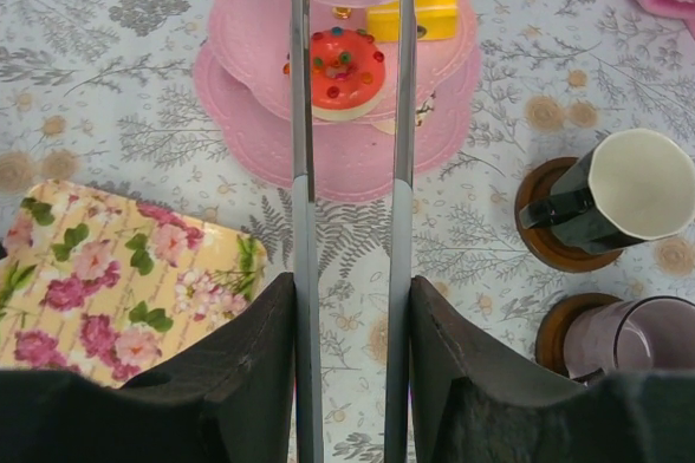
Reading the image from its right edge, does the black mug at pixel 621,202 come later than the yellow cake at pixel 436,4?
no

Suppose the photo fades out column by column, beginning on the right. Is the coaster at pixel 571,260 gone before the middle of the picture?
yes

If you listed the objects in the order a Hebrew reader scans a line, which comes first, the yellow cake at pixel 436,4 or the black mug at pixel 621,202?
the black mug

